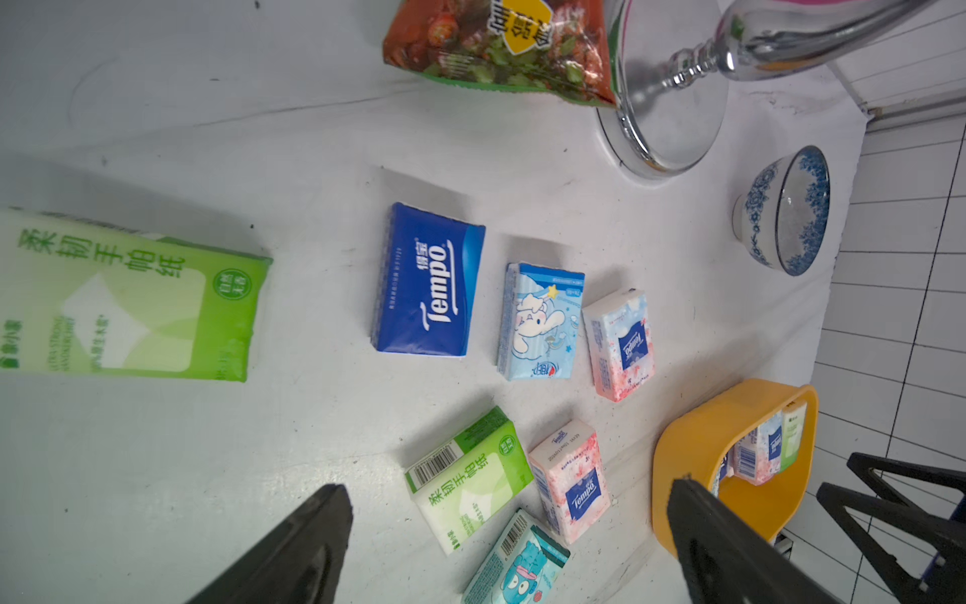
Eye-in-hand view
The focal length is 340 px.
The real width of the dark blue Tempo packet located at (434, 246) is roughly 5.1 cm.
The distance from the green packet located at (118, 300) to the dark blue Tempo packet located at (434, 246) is 12.2 cm.
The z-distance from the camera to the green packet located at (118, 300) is 12.4 cm.
